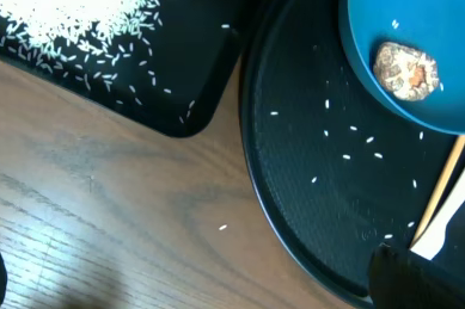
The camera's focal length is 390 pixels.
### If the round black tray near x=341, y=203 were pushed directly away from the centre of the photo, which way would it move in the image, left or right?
Right.

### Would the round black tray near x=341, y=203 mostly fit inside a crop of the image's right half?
Yes.

